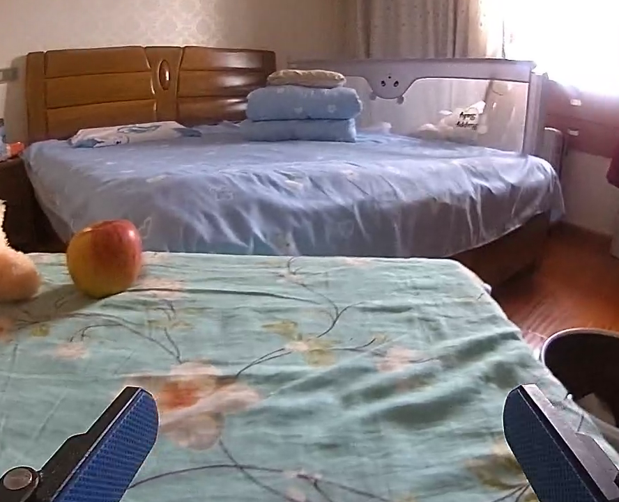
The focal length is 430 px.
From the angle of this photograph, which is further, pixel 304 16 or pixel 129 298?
pixel 304 16

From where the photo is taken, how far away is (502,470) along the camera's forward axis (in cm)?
21.8

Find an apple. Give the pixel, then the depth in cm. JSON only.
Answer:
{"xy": [105, 257], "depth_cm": 41.8}

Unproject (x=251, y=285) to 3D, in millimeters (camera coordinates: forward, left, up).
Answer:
(479, 64, -38)

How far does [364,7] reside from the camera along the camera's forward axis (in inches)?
121.50

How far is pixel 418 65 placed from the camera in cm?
214.5

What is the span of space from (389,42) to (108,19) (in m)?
2.032

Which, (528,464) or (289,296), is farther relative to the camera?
(289,296)

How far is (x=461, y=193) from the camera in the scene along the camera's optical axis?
1.082 m

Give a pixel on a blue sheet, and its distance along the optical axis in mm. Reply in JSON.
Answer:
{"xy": [292, 185], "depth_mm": 785}

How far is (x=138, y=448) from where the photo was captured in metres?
0.098

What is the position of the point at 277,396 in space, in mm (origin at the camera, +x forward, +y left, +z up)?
(296, 24, -104)

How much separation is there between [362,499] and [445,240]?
920mm

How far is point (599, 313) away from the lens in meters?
1.403

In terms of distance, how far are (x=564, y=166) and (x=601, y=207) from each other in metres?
0.359

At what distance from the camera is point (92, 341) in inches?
13.92

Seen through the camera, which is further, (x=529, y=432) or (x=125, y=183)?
(x=125, y=183)

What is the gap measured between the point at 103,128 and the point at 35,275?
6.595 ft

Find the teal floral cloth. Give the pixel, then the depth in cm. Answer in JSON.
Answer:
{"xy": [277, 366], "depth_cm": 33.0}

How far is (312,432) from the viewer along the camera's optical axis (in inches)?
10.27
